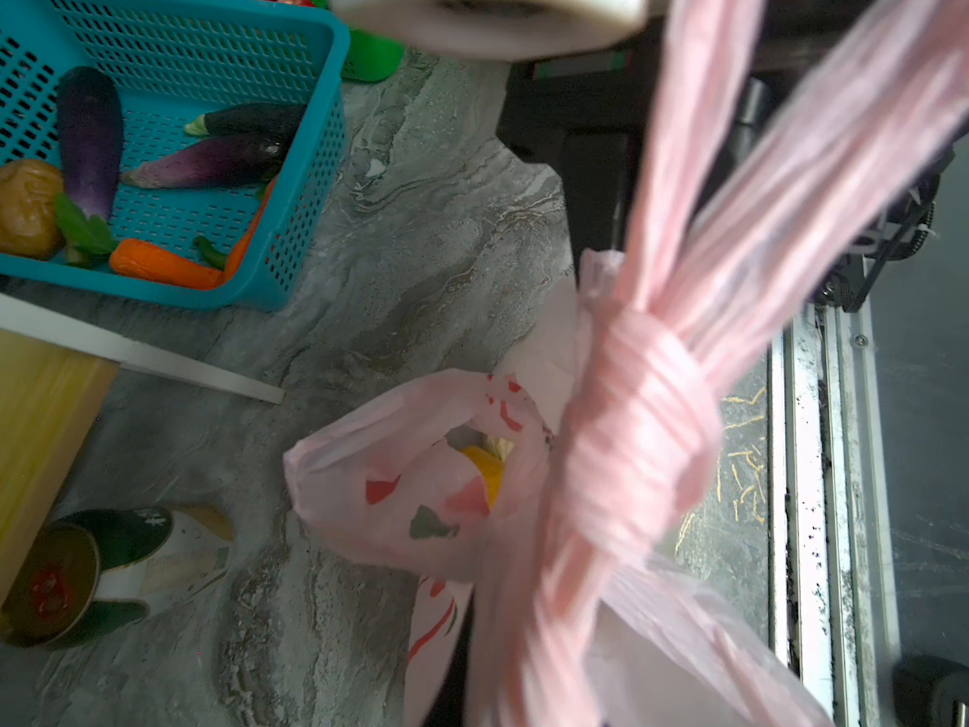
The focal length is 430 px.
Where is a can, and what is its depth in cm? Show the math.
Position in the image: (112, 567)
Opposite edges: (85, 511), (130, 622)
Size in the image = sqrt((130 - 85)**2 + (622 - 511)**2) = 120 px
Physical size ~ 6.5 cm
Depth = focal length * physical size / size in the image = 430 * 6.5 / 120 = 23.3 cm
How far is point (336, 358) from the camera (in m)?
0.382
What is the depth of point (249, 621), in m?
0.318
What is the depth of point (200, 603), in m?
0.321
